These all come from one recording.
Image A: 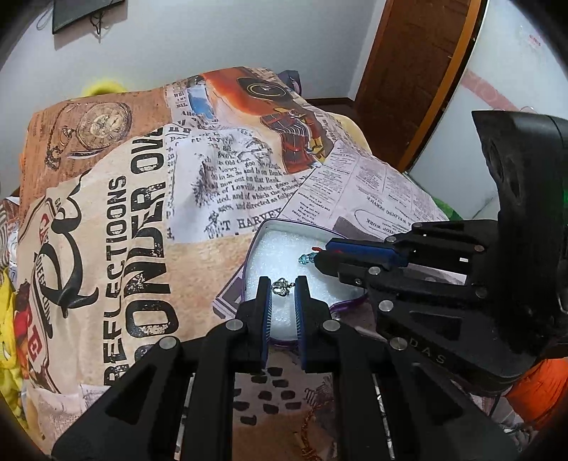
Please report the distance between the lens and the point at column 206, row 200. Approximately 20.9 cm.
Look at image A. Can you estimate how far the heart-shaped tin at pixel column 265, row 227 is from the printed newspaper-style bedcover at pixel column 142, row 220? Approximately 11.9 cm.
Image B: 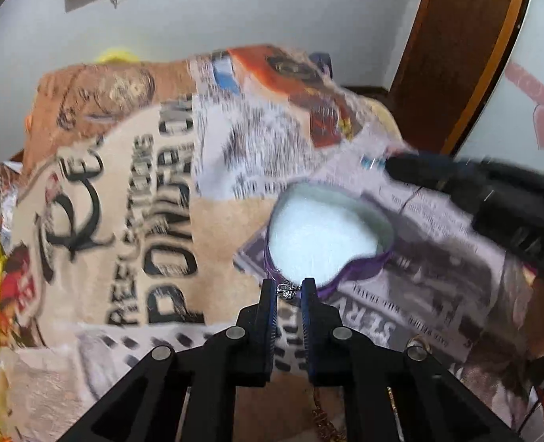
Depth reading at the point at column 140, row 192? Approximately 20.8 cm.
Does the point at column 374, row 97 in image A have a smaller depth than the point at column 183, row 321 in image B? No.
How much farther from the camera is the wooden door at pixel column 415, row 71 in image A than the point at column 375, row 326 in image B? 100.4 cm.
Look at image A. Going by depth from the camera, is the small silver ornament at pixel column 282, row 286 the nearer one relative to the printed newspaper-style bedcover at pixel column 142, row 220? Yes.
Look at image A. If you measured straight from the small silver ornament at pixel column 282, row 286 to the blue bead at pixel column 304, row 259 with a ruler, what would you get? Approximately 2.7 cm.
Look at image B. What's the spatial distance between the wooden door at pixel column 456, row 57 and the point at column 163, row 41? Approximately 187.9 cm.
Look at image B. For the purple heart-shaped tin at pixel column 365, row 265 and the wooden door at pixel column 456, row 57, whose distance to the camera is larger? The wooden door.
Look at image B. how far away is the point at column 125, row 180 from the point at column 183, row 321 Approximately 15.4 cm.
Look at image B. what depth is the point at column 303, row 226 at Approximately 18.8 cm.
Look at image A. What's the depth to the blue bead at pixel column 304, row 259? Approximately 16.4 cm.
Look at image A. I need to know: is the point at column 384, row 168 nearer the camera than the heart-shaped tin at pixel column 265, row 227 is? No.
